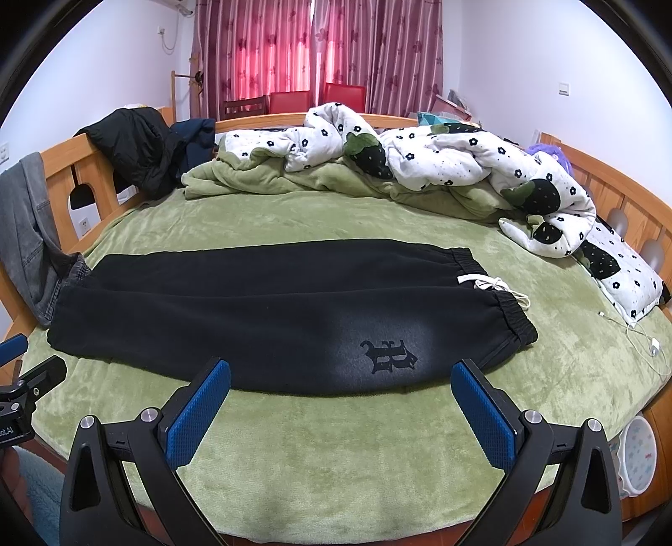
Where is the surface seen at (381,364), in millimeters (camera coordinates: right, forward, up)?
(51, 313, -99)

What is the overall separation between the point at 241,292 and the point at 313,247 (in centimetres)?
17.8

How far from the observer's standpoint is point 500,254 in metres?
0.577

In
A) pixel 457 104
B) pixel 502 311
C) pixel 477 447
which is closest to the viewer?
pixel 477 447

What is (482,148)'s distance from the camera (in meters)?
0.577

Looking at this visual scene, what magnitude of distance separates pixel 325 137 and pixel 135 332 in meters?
0.737

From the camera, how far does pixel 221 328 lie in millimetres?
346

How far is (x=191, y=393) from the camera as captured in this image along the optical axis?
78 millimetres

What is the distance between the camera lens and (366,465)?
0.752 ft

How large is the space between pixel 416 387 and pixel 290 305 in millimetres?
213

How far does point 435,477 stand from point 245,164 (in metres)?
0.933

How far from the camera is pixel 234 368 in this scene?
303 mm

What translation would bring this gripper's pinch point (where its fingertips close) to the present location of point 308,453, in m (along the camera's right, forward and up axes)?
(-0.037, 0.107, -0.145)

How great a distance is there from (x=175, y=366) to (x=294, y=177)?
69.3 centimetres

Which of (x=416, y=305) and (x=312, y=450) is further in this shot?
(x=416, y=305)

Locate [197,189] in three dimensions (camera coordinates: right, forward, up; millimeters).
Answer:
(-516, 784, 347)

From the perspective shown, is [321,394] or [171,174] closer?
[321,394]

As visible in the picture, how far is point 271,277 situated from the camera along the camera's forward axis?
46.1cm

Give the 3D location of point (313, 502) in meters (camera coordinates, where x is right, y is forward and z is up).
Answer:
(-0.027, 0.194, -0.220)

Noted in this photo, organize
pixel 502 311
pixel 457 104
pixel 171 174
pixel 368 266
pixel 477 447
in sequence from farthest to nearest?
1. pixel 457 104
2. pixel 171 174
3. pixel 368 266
4. pixel 502 311
5. pixel 477 447

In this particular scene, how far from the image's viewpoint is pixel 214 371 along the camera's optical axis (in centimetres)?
9.6

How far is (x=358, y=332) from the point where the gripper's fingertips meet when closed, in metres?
0.220

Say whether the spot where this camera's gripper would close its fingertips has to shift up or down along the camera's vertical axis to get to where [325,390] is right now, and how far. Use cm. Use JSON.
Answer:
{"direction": "down", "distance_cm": 8.8}

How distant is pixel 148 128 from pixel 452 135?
1.047 metres

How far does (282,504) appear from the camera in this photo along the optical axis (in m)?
0.189

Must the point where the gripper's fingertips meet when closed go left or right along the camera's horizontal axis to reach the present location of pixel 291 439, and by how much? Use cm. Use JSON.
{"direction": "left", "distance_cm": 5.6}

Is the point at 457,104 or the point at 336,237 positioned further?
the point at 457,104
